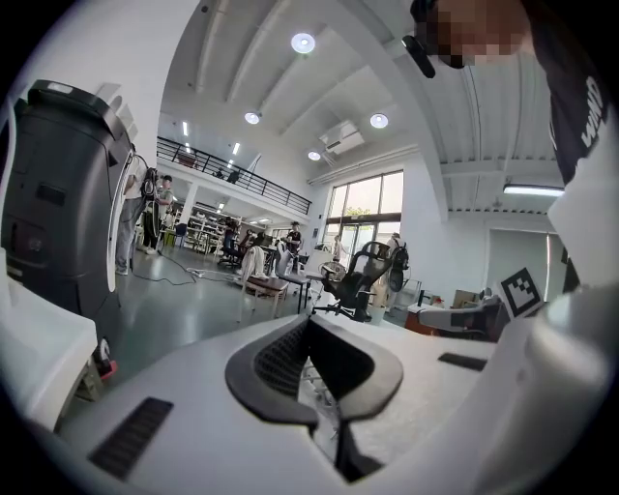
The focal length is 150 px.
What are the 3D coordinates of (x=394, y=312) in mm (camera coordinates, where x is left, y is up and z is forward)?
(-1848, -1474, 2733)

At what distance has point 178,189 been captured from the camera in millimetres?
4079

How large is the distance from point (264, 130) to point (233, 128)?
4.611 feet

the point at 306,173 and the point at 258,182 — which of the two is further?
the point at 306,173

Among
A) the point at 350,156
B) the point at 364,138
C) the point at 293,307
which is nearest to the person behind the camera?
the point at 293,307

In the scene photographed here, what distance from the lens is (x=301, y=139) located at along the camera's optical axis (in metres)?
5.871

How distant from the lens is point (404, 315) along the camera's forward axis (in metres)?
2.560

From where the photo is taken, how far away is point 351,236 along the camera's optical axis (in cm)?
583.0

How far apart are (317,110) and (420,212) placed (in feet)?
16.652

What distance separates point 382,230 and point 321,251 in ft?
10.888

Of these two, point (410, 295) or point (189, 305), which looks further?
point (410, 295)

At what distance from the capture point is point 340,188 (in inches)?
275.51

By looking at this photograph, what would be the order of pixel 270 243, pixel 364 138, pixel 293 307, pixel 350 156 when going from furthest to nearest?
1. pixel 350 156
2. pixel 364 138
3. pixel 270 243
4. pixel 293 307

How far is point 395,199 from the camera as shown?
4600 mm

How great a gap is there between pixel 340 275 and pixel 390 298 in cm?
157.6

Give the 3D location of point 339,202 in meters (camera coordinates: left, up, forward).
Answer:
(-1.503, 2.076, 6.825)

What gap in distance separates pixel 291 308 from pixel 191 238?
4.288 m

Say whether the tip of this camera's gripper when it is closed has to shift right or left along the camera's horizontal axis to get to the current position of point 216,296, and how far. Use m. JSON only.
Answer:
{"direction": "left", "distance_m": 1.154}

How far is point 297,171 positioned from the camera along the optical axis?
23.917 feet

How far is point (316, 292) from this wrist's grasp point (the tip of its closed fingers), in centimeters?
298.6

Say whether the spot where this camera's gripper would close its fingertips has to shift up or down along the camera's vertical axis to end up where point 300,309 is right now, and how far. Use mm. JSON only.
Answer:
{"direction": "down", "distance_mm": 832}

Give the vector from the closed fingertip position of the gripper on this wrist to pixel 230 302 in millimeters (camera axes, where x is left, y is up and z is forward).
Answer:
(946, -632, 1446)

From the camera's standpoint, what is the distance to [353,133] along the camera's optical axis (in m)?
4.346

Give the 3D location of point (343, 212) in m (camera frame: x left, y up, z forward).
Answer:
(-1.596, 1.516, 6.478)

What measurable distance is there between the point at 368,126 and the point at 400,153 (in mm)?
1537

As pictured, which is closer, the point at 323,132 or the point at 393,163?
the point at 393,163

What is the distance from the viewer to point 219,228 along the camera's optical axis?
465.9cm
